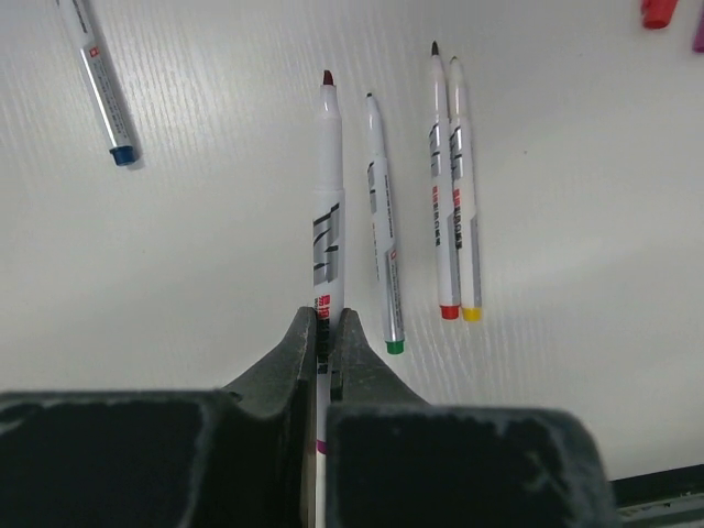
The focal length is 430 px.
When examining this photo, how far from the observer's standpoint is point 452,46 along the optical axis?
206mm

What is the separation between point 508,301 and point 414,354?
0.189 ft

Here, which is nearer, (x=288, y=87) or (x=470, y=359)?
(x=288, y=87)

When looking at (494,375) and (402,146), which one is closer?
(402,146)

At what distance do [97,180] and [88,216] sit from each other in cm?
1.8

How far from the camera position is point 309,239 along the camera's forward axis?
220 millimetres

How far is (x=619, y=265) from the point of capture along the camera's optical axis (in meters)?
0.226

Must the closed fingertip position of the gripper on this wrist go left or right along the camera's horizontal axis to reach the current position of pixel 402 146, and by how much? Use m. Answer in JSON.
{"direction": "right", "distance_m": 0.024}

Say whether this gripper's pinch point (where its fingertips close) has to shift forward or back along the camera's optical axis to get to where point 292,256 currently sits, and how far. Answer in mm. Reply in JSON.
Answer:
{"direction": "forward", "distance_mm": 72}

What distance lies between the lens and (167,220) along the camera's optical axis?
0.217 m

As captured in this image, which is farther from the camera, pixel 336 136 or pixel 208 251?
pixel 208 251

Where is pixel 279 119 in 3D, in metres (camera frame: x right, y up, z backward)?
(-0.035, 0.072, -0.210)

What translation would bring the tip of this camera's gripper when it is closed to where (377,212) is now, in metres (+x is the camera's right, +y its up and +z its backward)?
(0.012, 0.045, -0.063)

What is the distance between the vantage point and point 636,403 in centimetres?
24.0

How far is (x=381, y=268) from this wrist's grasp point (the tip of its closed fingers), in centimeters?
7.2

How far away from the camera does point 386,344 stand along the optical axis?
22.9cm

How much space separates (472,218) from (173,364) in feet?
0.569

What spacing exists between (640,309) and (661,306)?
0.012 metres

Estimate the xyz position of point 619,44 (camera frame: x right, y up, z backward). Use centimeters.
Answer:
(13.1, 10.8, -20.7)

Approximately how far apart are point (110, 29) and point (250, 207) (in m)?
0.105

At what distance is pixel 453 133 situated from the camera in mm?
208

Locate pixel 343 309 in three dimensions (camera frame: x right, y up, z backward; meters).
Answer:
(-0.002, -0.014, -0.138)

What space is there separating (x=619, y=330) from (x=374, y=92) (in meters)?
0.182

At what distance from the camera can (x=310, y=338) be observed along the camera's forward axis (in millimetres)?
112

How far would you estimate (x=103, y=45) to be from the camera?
0.203 metres
